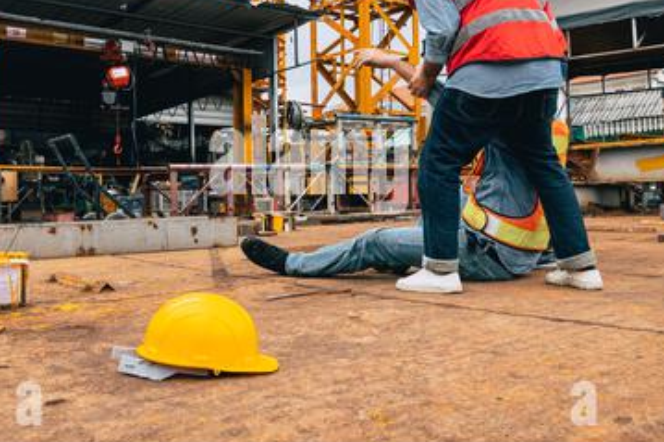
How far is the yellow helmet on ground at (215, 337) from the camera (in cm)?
160.1
